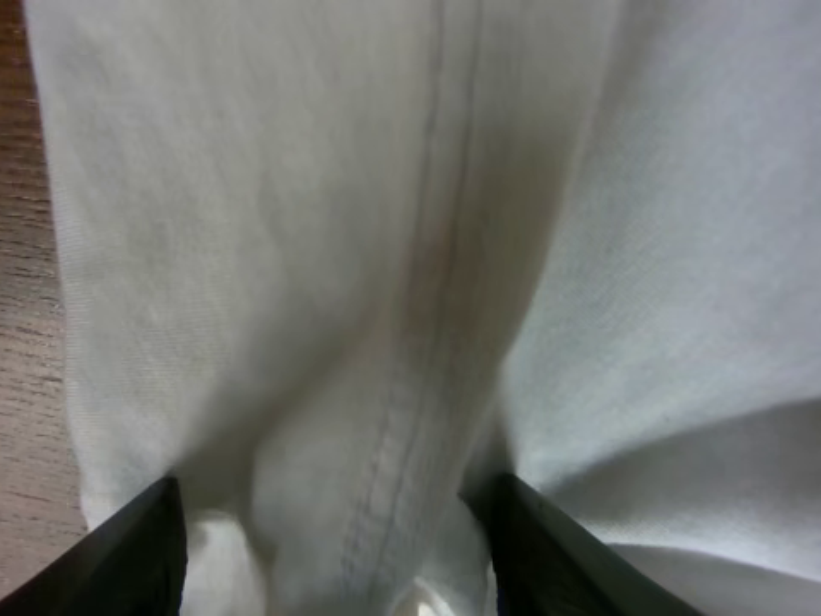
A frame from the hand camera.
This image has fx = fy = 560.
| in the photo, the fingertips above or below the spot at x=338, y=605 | Above. |
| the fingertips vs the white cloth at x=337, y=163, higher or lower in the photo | Lower. |
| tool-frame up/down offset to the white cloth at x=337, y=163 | Move the gripper 5.6 cm up. |
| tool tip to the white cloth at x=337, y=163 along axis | 1 centimeter. |
